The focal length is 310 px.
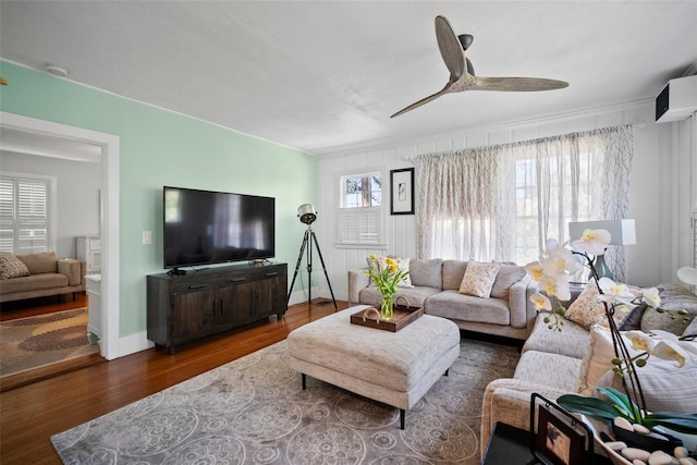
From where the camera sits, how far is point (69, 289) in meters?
5.20

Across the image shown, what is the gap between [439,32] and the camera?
1585mm

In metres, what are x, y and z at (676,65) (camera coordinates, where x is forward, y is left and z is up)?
(2.54, -2.70, 1.37)

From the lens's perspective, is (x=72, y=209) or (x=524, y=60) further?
(x=72, y=209)

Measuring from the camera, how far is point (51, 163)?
5883mm

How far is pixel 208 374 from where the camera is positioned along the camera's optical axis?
2.71 metres

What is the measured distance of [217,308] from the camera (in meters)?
3.49

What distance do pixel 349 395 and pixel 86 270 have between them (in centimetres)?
576

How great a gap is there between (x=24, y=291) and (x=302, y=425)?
544 centimetres

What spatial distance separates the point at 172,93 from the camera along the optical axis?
3033 millimetres

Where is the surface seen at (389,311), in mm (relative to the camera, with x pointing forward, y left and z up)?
(2570, -341, -663)

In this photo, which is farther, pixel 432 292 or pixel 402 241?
pixel 402 241

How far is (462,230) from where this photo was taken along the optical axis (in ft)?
13.8

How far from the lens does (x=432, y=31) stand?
209 cm

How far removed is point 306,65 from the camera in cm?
254

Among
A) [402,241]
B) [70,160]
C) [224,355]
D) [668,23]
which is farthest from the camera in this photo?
[70,160]

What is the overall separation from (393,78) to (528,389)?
2.52 m

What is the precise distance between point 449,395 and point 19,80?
13.9 ft

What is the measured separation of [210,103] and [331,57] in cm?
162

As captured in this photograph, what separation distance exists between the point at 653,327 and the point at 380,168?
373 cm

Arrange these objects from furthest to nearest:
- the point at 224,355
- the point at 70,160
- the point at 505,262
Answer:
the point at 70,160, the point at 505,262, the point at 224,355

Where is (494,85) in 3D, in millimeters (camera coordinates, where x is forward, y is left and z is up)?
(2014, -957, 960)

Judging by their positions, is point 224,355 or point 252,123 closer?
point 224,355
